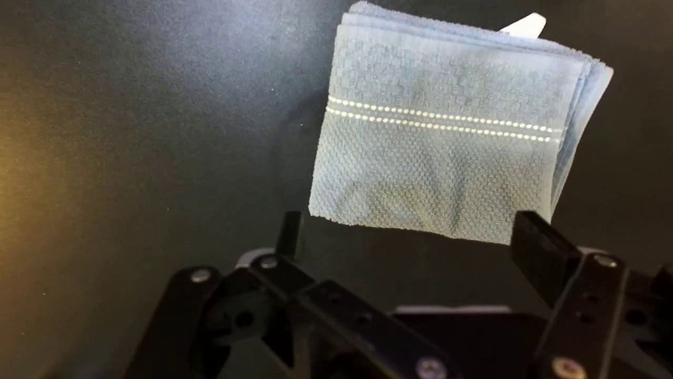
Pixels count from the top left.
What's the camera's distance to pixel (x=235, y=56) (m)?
About 0.312 metres

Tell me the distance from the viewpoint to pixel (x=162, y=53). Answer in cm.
About 31.4 centimetres

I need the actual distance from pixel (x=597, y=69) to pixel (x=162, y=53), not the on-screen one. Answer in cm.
About 35.5 centimetres

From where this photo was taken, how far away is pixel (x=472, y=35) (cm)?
About 30.8 centimetres

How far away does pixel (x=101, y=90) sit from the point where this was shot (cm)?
About 32.3 centimetres

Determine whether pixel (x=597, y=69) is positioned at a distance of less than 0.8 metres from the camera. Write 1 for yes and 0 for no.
1

